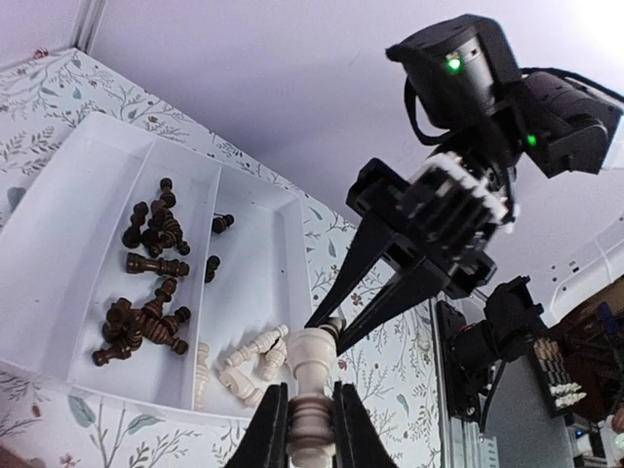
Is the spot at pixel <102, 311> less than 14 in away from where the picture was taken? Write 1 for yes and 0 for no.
1

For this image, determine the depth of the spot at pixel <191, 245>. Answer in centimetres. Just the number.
30.3

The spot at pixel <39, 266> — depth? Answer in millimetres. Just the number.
196

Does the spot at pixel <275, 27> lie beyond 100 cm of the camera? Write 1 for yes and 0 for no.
0

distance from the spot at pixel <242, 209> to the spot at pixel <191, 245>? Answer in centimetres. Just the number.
9.3

